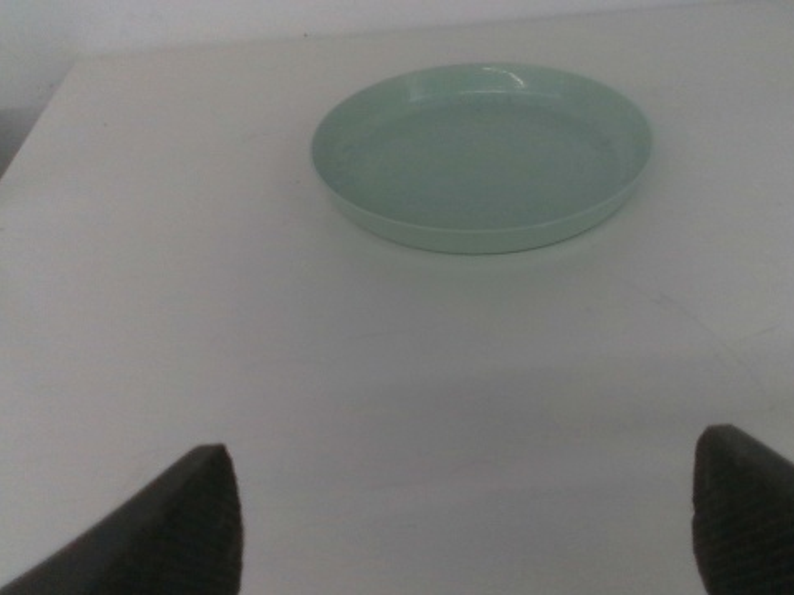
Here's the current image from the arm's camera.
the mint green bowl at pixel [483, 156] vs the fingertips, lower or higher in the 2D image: Higher.
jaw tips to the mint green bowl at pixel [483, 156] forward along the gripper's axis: 33.1 centimetres.
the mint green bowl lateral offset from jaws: 1.7 centimetres right.
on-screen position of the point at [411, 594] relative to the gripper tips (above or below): Below.
